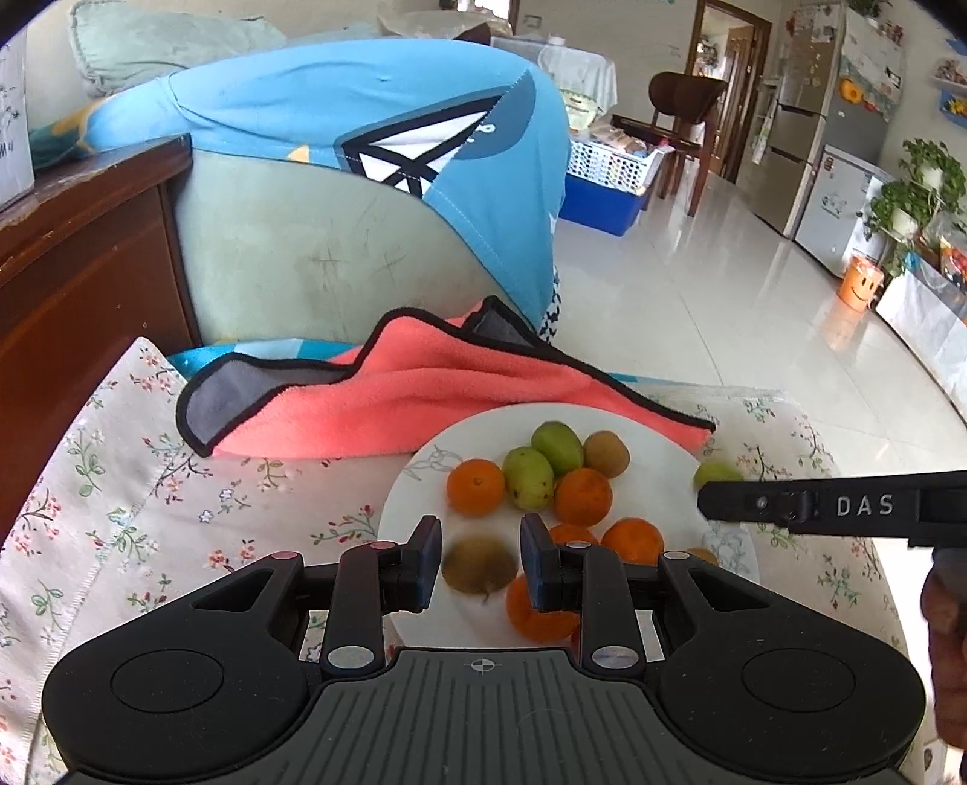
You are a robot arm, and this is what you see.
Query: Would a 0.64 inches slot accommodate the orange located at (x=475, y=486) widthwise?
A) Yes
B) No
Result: B)
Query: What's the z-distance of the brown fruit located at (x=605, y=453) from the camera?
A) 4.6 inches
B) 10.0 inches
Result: B)
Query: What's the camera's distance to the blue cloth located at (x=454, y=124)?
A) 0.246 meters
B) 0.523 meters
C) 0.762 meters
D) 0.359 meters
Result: A)
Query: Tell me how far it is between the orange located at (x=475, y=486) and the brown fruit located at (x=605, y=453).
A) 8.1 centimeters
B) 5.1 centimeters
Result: A)
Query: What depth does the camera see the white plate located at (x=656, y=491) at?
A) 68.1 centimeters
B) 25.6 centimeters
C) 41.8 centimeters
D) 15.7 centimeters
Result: B)
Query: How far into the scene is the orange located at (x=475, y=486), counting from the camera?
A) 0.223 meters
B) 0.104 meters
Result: A)
